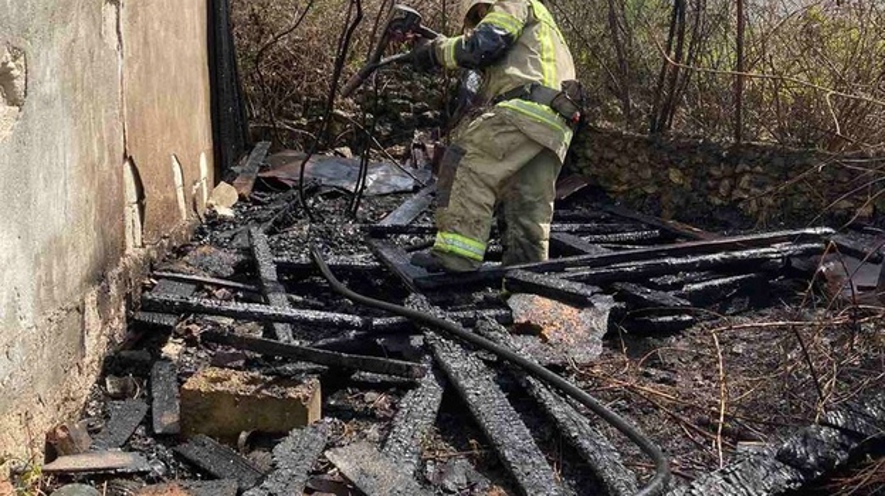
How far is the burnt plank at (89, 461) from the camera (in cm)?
352.9
